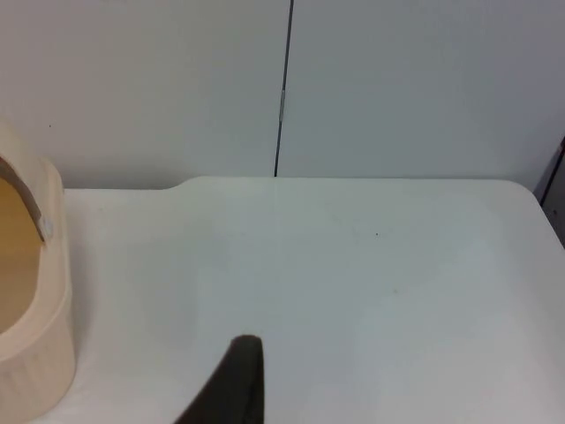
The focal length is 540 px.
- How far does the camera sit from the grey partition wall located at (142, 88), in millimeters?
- 656 mm.
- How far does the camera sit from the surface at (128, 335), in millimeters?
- 578 mm.
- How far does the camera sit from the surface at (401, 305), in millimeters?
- 637 mm.
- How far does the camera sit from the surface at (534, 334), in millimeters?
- 622 mm.
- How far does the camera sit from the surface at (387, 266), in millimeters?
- 679 mm.
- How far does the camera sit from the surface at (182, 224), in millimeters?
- 702 mm.
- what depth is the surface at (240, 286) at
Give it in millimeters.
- 637 mm.
